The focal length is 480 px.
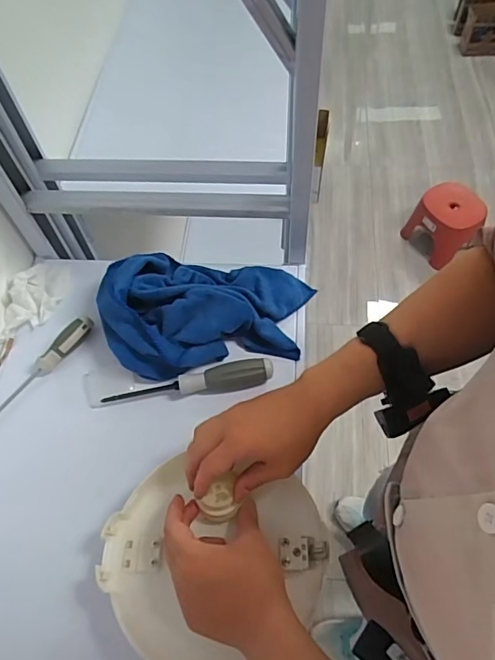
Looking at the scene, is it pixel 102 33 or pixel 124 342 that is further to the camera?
pixel 102 33

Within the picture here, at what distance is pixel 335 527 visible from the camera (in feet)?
4.596

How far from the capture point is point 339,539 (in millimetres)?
1394

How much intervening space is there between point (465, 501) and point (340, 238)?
182.0cm

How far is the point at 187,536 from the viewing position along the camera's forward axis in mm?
430

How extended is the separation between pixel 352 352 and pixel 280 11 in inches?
12.70

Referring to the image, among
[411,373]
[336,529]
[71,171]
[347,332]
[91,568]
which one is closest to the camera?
[411,373]

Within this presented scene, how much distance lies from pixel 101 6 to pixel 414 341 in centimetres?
63.6

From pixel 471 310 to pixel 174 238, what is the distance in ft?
2.608

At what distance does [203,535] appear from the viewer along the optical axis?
485 millimetres

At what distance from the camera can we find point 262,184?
0.646 m

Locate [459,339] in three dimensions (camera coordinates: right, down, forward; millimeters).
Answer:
(196, 9, 440)

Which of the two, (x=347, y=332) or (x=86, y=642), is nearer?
(x=86, y=642)

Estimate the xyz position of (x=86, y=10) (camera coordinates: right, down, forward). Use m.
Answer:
(-0.232, -0.459, 0.683)

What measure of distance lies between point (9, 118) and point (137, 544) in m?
0.529

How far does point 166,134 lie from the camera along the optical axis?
847 mm

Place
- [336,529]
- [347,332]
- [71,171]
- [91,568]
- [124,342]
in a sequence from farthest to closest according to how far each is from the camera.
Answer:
[347,332]
[336,529]
[71,171]
[124,342]
[91,568]

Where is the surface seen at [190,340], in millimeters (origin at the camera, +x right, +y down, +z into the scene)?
(-70, 13, 590)

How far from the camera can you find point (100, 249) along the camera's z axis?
1086mm

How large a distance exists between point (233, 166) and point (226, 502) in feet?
1.422

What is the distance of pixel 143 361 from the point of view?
59.8 centimetres

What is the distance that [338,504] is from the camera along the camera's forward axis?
1.393m

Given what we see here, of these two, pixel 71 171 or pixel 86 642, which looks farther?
pixel 71 171
